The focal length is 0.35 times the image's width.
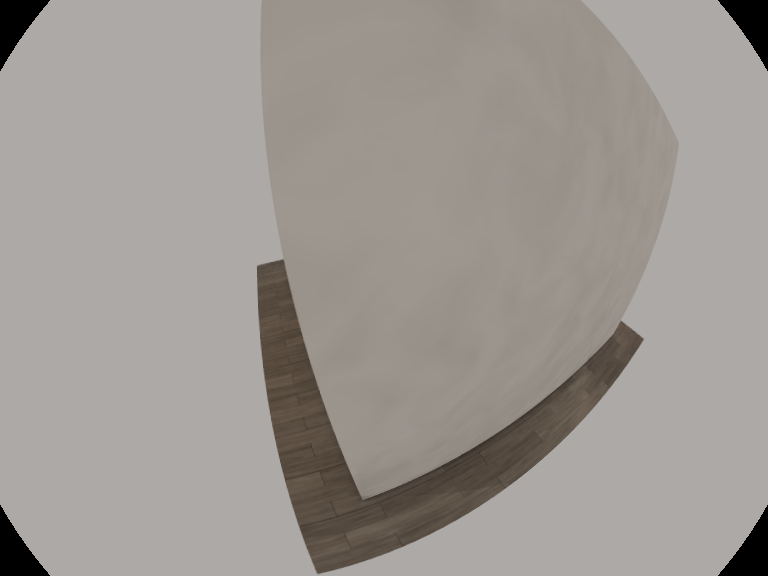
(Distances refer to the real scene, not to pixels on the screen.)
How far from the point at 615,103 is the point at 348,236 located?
3.674 ft

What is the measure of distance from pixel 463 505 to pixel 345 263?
6.264 feet

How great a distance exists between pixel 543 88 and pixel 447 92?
0.308 meters

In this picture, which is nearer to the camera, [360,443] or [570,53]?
[570,53]

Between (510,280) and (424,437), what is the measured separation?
0.843 metres

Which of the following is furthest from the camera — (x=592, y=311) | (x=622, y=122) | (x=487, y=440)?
(x=487, y=440)

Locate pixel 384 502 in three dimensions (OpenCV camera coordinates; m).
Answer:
(0.003, 1.490, 1.426)

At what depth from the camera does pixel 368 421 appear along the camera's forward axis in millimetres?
805

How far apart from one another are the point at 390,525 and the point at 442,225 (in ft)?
6.157

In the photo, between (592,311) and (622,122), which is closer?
(622,122)

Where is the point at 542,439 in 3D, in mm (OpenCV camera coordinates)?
(1341, 1282, 1713)

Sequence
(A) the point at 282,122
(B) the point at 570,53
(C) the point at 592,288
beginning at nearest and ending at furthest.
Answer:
(A) the point at 282,122 → (B) the point at 570,53 → (C) the point at 592,288

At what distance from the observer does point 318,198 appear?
1.285 feet

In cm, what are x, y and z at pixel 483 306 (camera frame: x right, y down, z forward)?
(28.7, 5.3, 72.9)

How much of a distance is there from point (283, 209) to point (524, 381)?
1538 mm

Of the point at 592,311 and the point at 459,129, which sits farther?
the point at 592,311

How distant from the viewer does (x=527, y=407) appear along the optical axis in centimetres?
185.4

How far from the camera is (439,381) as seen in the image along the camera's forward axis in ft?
2.791

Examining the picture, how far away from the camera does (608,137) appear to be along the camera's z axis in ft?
2.029

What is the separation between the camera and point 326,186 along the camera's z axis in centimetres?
38.7

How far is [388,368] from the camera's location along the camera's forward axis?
0.688m

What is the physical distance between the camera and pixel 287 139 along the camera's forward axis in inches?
12.74

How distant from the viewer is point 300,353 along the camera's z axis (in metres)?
2.642
